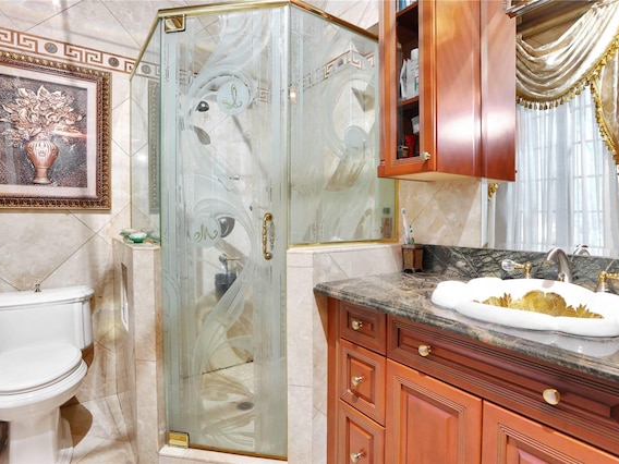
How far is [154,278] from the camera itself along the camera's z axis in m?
1.47

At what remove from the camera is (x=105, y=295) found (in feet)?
7.10

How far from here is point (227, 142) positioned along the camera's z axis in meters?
1.42

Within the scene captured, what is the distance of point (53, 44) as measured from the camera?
197 cm

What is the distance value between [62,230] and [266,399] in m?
1.58

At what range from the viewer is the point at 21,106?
6.18ft

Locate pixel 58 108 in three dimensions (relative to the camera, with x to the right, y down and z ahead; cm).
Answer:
(-146, -72, 199)

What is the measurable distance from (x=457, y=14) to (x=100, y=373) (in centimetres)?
270

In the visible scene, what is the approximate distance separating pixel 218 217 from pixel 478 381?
3.59ft

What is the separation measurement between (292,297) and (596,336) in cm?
93

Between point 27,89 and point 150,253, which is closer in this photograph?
point 150,253

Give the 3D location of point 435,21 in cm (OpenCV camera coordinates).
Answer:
(46, -76, 122)

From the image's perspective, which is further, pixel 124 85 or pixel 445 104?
pixel 124 85

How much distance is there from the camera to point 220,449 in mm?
1475

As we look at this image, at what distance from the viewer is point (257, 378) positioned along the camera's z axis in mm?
1435

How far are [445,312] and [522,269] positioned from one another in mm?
502

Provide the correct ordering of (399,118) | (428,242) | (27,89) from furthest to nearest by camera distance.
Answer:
(27,89) → (428,242) → (399,118)

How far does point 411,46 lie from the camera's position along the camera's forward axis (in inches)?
51.8

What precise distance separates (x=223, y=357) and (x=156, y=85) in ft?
4.16

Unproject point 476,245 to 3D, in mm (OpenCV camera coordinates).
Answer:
(710, 58, 1423)

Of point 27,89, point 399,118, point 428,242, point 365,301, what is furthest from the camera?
point 27,89

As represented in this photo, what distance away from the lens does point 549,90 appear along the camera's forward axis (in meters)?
1.22

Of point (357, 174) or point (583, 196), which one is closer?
point (583, 196)
